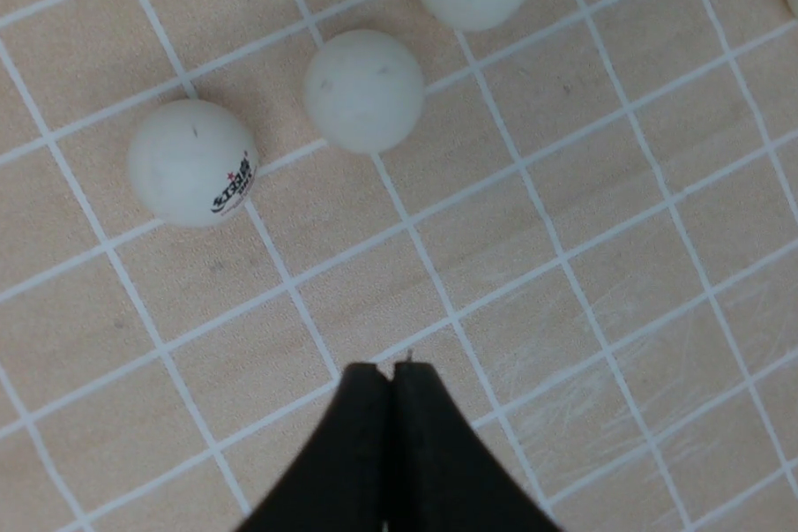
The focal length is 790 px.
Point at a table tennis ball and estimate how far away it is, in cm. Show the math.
Pixel: (193, 153)
Opposite edges: (131, 143), (252, 184)
Apparent size = √((252 − 131)² + (184 − 143)²) = 128 px
Physical size ≈ 3.8 cm
Distance from the camera = focal length × physical size ÷ apparent size = 790 × 3.8 ÷ 128 = 23.5 cm
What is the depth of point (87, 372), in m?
0.265
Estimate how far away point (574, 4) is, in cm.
29.7
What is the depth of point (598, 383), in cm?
30.2
